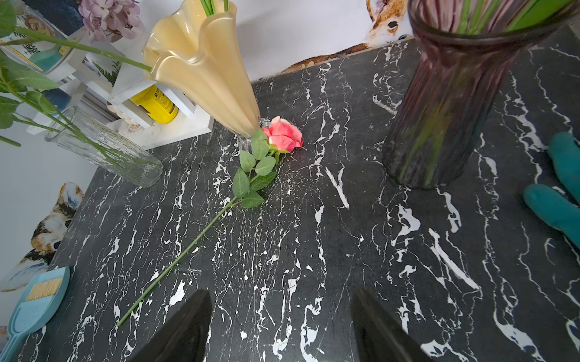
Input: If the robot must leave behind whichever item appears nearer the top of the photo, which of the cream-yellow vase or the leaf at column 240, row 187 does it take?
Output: the leaf
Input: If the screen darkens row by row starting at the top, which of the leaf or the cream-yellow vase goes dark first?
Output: the cream-yellow vase
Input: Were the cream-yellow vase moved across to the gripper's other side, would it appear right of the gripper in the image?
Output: yes
